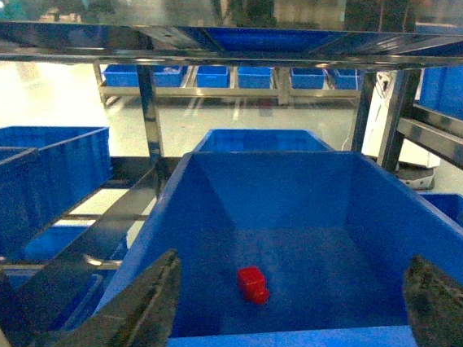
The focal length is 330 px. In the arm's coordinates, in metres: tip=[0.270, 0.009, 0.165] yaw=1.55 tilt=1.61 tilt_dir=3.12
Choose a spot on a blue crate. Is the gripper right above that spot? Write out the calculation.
Blue crate: pixel (452, 255)
Going straight down, the gripper lands: below the picture
Error right in the picture ≈ 0.199 m
Error up in the picture ≈ 0.201 m
Picture right, in the arm's axes = (cos(yaw), sin(yaw)) = (cos(1.55), sin(1.55)) = (0.021, 1.000)
Picture up, in the arm's axes = (-sin(yaw), cos(yaw)) = (-1.000, 0.021)
Move = error right × picture right + error up × picture up = 0.199 × (0.021, 1.000) + 0.201 × (-1.000, 0.021) = (-0.197, 0.203) m
Goal = tip + move = (0.270, 0.009) + (-0.197, 0.203) = (0.073, 0.212) m
Length of the move = √((-0.197)² + 0.203²) = 0.283 m
Lined up (within 0.02 m)? 0.283 ≥ 0.02, so no
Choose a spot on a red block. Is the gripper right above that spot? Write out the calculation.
Red block: pixel (252, 284)
Going straight down, the gripper lands: below the picture
Error right in the picture ≈ -0.020 m
Error up in the picture ≈ 0.277 m
Picture right, in the arm's axes = (cos(yaw), sin(yaw)) = (cos(1.55), sin(1.55)) = (0.021, 1.000)
Picture up, in the arm's axes = (-sin(yaw), cos(yaw)) = (-1.000, 0.021)
Move = error right × picture right + error up × picture up = -0.020 × (0.021, 1.000) + 0.277 × (-1.000, 0.021) = (-0.277, -0.014) m
Goal = tip + move = (0.270, 0.009) + (-0.277, -0.014) = (-0.007, -0.005) m
Length of the move = √((-0.277)² + (-0.014)²) = 0.277 m
Lined up (within 0.02 m)? 0.277 ≥ 0.02, so no
